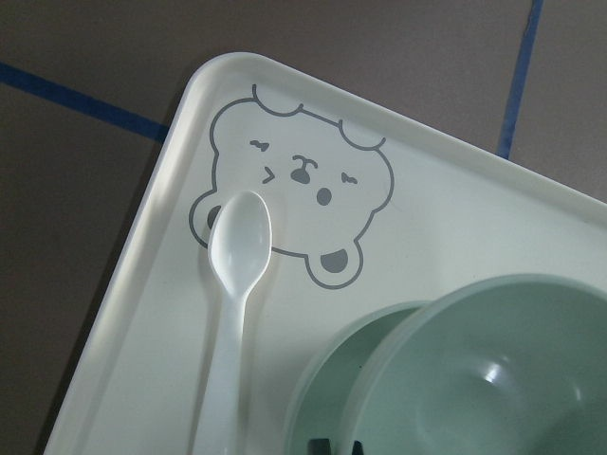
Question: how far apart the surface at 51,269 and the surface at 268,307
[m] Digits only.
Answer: 0.111

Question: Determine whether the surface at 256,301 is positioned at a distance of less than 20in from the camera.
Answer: Yes

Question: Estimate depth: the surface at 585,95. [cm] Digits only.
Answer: 31.6

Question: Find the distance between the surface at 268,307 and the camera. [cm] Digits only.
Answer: 24.2

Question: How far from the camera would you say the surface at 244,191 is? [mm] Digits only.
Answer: 233

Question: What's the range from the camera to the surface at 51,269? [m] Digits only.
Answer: 0.220

